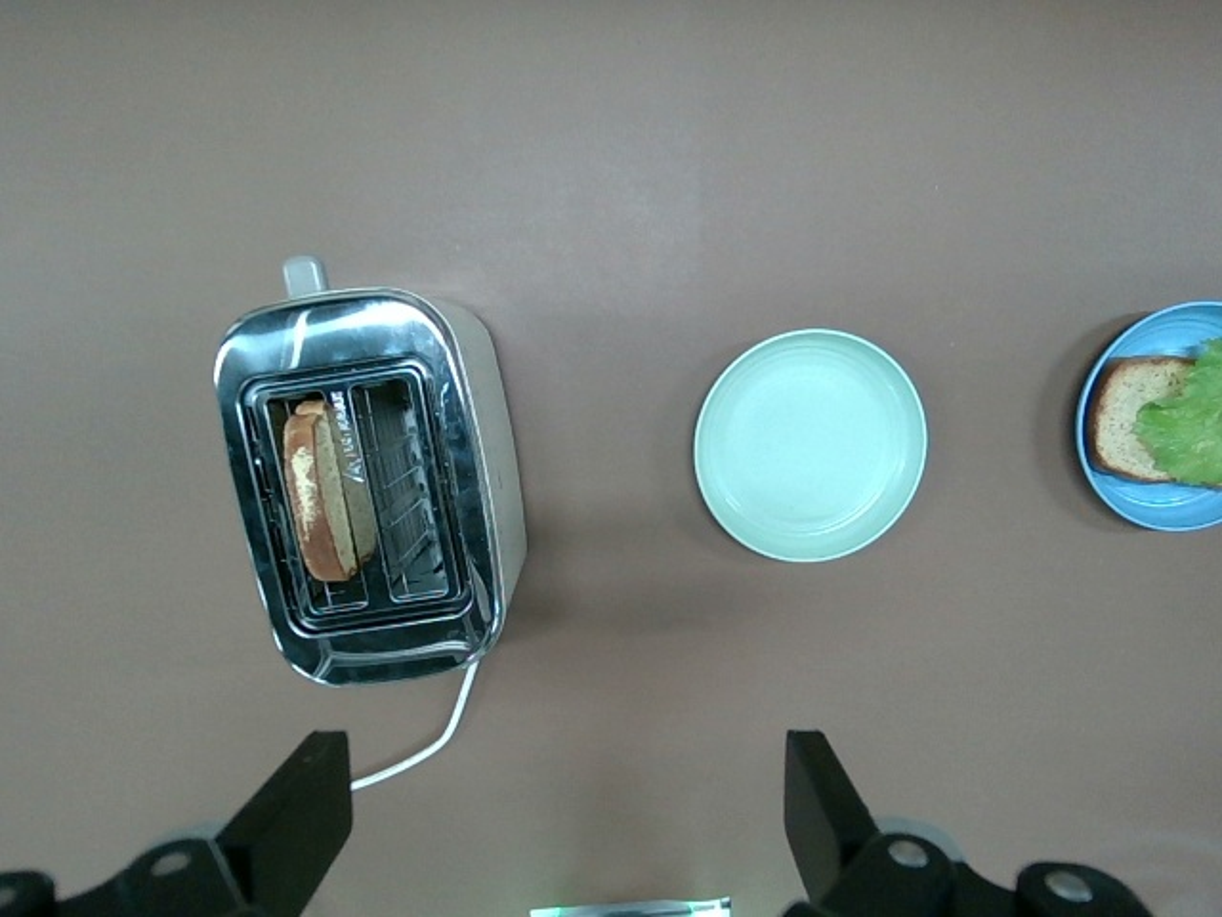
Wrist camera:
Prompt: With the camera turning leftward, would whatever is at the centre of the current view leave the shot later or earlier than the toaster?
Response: earlier

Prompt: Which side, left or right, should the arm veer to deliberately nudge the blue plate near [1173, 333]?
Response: right

